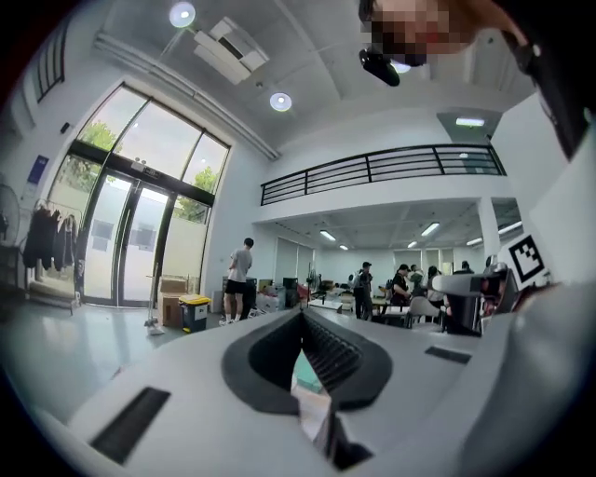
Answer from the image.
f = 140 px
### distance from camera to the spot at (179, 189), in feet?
about 7.9 feet

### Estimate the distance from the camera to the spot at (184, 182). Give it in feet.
about 8.2 feet

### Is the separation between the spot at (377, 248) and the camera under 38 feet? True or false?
true

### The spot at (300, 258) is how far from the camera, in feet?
about 20.8 feet

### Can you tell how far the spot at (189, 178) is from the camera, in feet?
about 8.7 feet

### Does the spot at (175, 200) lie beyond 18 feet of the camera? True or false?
false

